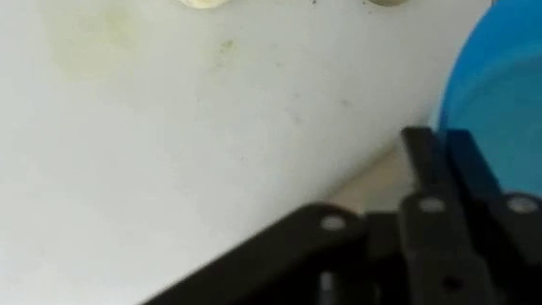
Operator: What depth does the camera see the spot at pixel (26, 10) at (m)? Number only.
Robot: 0.372
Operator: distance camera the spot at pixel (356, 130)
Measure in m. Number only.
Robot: 0.401
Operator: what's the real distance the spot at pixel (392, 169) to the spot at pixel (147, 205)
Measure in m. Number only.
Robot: 0.134
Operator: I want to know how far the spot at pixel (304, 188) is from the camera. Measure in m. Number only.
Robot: 0.393
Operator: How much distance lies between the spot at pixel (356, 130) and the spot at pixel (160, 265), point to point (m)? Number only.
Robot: 0.132
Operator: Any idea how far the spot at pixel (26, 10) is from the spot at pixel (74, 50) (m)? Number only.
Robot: 0.032
